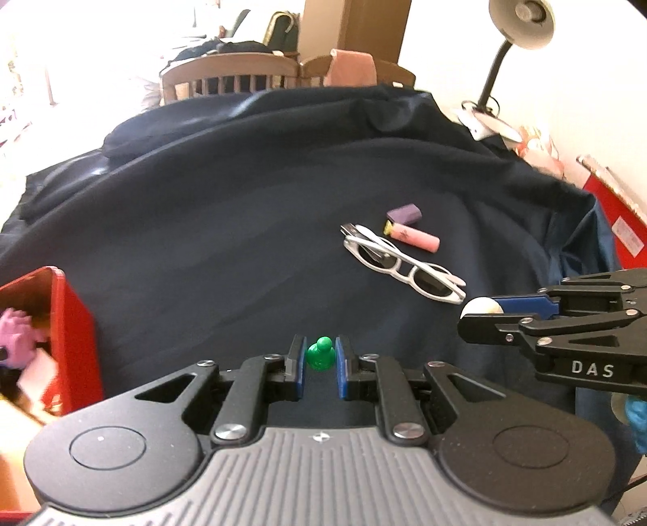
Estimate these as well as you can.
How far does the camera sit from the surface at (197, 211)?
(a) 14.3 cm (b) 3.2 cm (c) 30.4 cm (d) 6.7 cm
(c) 30.4 cm
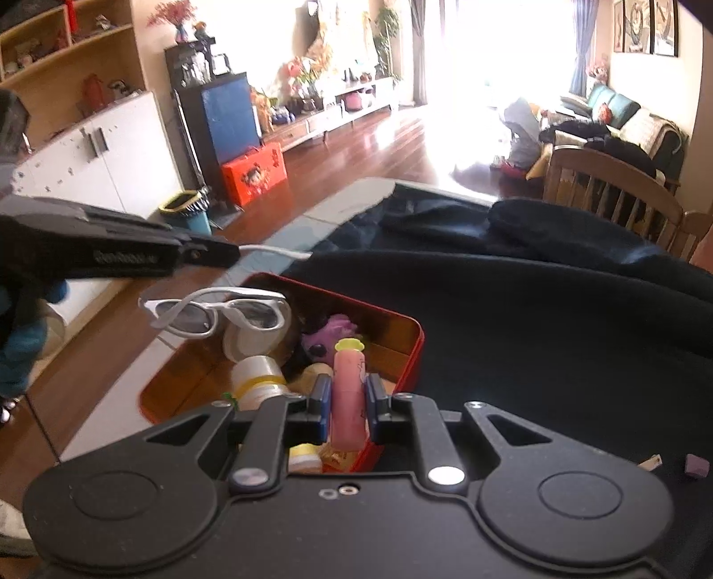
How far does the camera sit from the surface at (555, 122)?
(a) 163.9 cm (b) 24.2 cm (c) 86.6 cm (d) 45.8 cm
(a) 163.9 cm
